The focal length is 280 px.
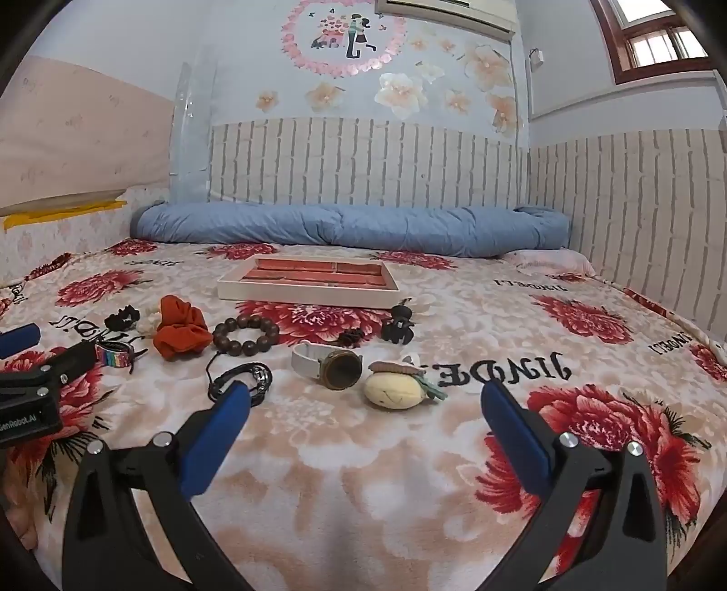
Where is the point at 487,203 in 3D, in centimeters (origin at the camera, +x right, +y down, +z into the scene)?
(69.3, -53.2, 141.0)

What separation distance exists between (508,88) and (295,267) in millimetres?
1634

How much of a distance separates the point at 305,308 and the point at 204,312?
0.172 meters

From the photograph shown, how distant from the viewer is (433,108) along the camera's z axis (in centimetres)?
122.6

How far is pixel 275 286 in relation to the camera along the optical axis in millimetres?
460

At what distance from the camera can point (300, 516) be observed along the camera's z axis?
0.408 ft

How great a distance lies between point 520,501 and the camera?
0.132m

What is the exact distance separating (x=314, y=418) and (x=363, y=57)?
1674mm

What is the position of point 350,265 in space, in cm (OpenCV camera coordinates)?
(-3.6, -8.2, 69.5)

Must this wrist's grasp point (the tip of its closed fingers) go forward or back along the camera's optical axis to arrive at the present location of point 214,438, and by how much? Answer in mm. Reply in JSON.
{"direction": "back", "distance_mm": 56}

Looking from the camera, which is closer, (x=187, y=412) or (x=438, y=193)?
(x=187, y=412)

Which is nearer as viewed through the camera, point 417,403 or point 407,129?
point 417,403

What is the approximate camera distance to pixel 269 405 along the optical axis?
22.8cm

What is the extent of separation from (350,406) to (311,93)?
1.539 m

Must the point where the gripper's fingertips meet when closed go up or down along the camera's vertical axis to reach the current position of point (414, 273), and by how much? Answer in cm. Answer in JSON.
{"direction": "up", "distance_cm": 10.0}

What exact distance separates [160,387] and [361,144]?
1405 mm

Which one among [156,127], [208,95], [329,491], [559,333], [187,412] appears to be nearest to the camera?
[329,491]

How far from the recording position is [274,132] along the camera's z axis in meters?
1.245

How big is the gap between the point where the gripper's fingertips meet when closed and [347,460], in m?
0.090

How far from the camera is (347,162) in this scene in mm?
1324

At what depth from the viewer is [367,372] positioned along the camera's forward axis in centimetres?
30.6

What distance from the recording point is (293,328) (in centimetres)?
38.8

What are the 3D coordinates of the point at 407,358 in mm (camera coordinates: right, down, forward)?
(49, 69, 314)

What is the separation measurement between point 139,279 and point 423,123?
1438 mm

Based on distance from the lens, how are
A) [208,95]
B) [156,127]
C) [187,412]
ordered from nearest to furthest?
[187,412], [156,127], [208,95]

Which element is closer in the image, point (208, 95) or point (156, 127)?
point (156, 127)

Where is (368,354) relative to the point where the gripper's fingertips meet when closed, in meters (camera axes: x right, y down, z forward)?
(0.004, 0.033, 0.217)
